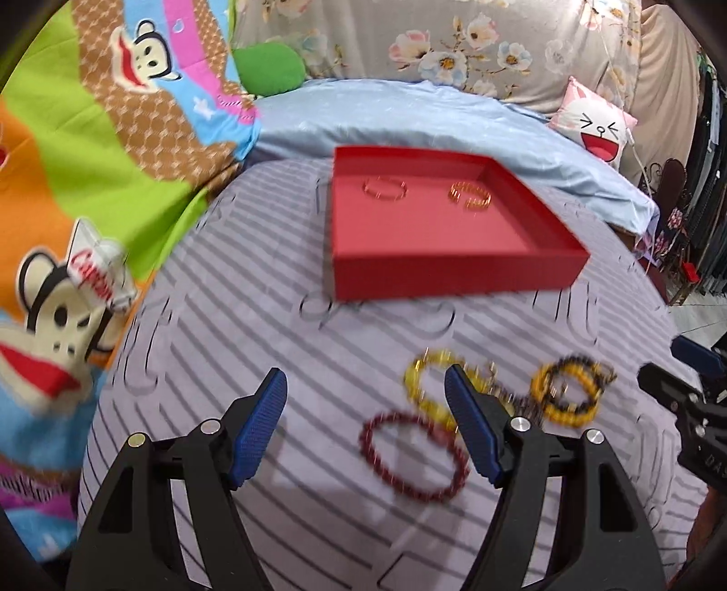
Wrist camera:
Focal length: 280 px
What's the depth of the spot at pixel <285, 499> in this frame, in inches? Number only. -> 4.9
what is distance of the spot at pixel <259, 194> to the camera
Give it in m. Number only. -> 0.343
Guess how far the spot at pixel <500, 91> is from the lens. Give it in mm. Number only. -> 939
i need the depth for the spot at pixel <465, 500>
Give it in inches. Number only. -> 4.9
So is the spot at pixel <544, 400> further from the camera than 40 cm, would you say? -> No
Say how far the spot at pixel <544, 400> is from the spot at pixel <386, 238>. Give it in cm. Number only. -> 20.7
